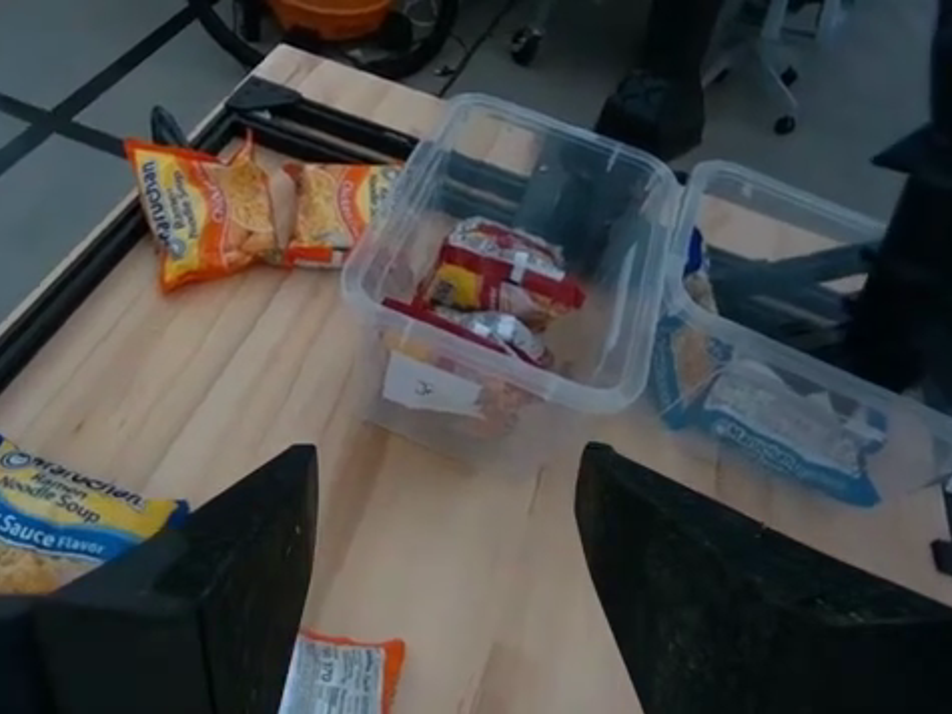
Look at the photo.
Do we move right or left to line up with the blue-and-yellow packet at (35, 528)?
left
From the camera, how far is the blue-and-yellow packet at (35, 528)? Measure in centimeters. Roughly is fine.
37
